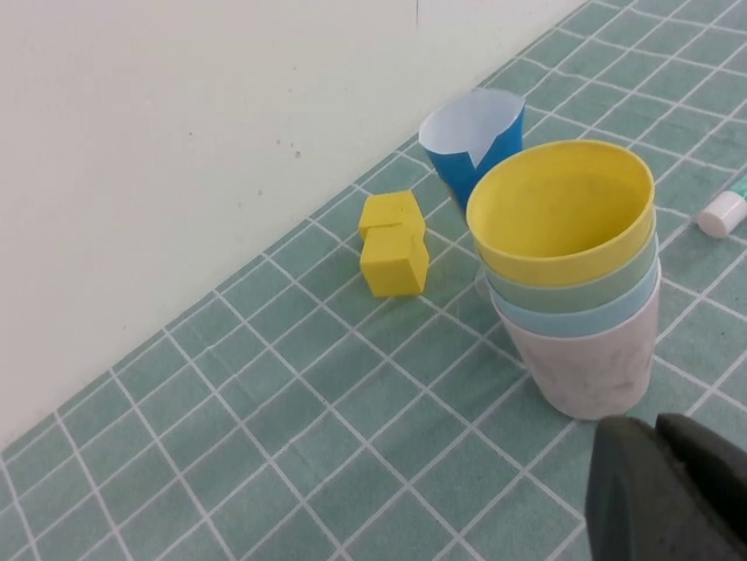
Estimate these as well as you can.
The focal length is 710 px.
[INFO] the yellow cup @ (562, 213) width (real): 8.0 centimetres
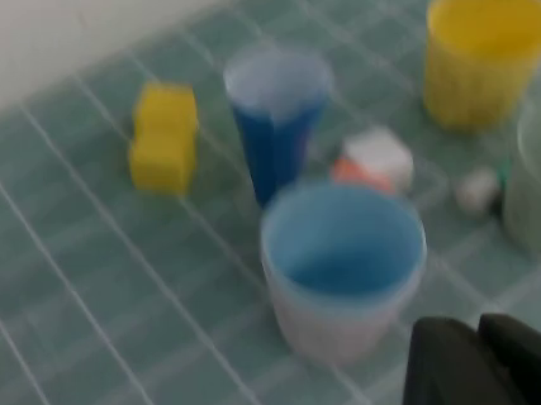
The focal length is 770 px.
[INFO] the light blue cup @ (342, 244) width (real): 7.4 centimetres
